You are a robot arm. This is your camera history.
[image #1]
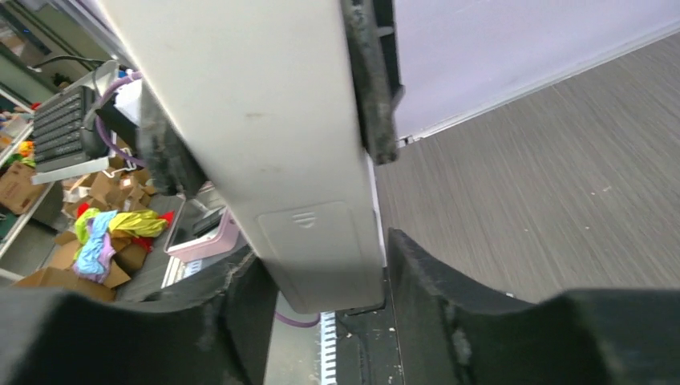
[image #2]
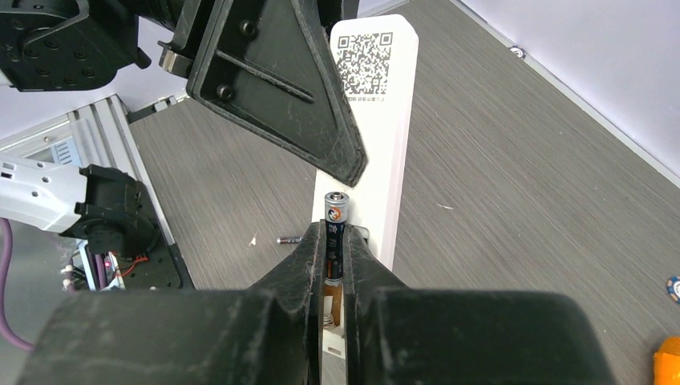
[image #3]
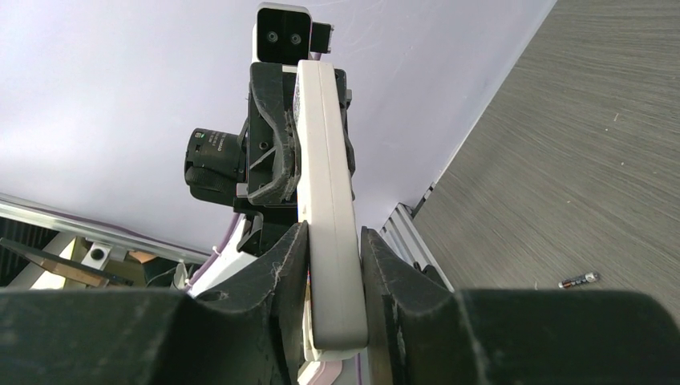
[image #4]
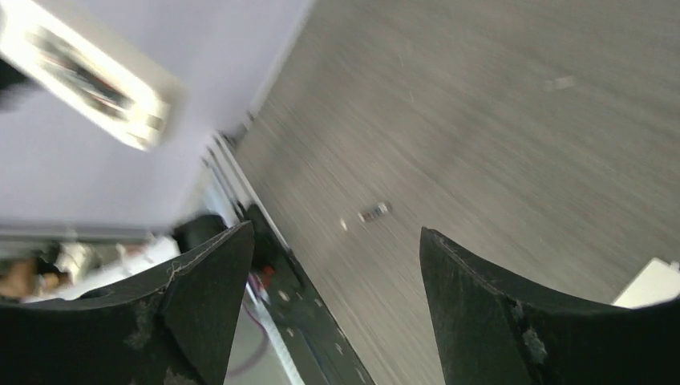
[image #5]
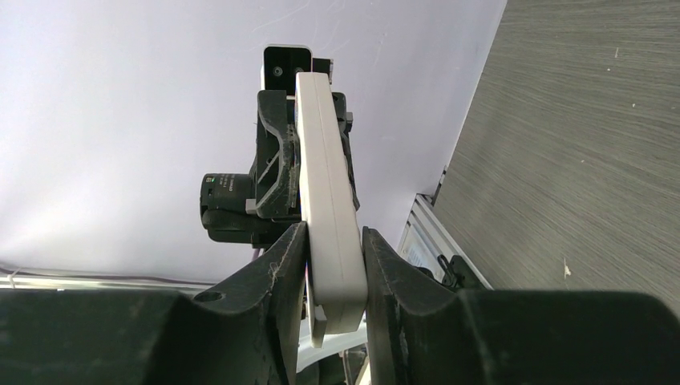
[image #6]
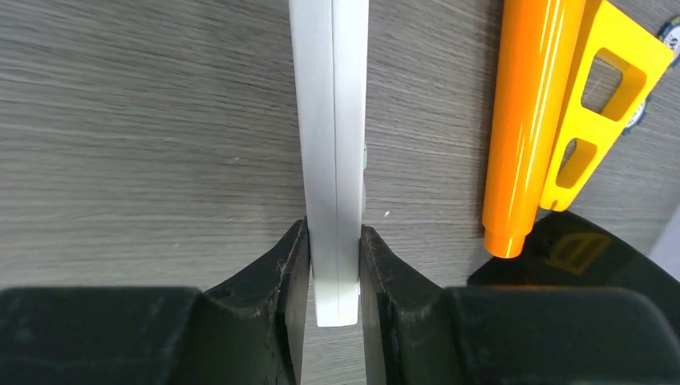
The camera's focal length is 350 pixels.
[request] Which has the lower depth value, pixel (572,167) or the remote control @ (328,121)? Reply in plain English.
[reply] Looks like the remote control @ (328,121).
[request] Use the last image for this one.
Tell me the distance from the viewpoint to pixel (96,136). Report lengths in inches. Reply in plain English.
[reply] Close to 5 in.
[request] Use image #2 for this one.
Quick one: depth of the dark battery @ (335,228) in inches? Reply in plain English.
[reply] Depth: 5 in.
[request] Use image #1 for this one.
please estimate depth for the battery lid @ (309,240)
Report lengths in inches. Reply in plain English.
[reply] About 4 in from the camera.
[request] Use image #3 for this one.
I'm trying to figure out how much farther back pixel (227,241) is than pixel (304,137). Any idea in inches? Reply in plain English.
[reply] Depth difference is 11 in.
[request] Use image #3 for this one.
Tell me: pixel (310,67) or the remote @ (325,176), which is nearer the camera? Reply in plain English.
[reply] The remote @ (325,176), by the look of it.
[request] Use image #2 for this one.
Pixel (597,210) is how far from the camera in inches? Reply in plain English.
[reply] About 21 in from the camera.
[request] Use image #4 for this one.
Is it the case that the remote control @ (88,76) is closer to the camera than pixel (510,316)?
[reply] no
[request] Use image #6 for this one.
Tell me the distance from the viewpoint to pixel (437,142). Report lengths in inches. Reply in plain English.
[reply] The depth is 8 in.
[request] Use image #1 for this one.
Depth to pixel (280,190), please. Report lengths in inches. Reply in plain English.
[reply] Maybe 3 in.
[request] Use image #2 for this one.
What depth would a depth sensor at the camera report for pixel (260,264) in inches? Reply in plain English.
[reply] 20 in.
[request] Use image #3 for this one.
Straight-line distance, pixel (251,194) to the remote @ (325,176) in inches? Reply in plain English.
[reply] Best guess: 3 in.
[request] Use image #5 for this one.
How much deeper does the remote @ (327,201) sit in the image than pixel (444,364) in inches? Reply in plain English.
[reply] The remote @ (327,201) sits 4 in further back.
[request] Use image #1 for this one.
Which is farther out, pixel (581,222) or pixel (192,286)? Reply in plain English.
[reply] Pixel (581,222) is further away.
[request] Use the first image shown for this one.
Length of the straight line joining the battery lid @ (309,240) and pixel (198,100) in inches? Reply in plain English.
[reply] They're about 2 in apart.
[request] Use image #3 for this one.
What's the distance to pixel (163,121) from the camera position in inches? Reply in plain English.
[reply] Roughly 26 in.
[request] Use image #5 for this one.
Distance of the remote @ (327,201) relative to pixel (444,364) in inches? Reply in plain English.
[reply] approx 4 in
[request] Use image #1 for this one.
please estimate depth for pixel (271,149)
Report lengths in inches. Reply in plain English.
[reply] Roughly 3 in.
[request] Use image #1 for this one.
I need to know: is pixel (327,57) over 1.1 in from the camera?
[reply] yes
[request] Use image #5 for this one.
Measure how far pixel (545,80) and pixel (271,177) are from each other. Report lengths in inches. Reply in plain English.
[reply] Around 17 in.
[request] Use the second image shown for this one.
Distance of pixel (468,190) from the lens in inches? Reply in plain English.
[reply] That's 21 in.
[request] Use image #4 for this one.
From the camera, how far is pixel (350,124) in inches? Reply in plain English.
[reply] Maybe 20 in.
